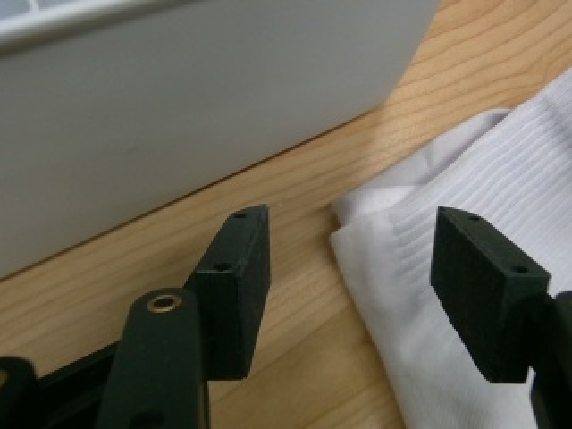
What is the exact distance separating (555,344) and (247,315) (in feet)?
0.19

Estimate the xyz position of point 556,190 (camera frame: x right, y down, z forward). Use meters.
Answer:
(0.159, -0.014, 0.216)

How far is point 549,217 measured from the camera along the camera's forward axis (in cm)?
21.1

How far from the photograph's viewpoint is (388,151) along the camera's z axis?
0.21 meters

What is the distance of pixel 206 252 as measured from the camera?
0.09 metres

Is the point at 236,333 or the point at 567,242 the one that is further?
the point at 567,242

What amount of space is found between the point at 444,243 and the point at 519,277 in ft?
0.11

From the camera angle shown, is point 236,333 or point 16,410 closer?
point 16,410

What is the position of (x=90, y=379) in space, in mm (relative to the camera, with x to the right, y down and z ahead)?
(-34, 29, 70)

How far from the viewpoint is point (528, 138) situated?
218mm

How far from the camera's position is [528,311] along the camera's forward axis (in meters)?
0.07

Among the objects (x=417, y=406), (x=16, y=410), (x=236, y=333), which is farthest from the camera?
(x=417, y=406)

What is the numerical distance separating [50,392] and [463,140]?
0.22 meters

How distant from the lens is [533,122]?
8.69 inches

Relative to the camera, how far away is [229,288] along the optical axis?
0.254ft

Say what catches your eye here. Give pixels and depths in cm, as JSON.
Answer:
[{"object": "folded white sock", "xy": [553, 179], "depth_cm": 21.6}]

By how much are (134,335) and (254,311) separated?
3.1 centimetres

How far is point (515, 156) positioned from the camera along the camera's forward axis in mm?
213
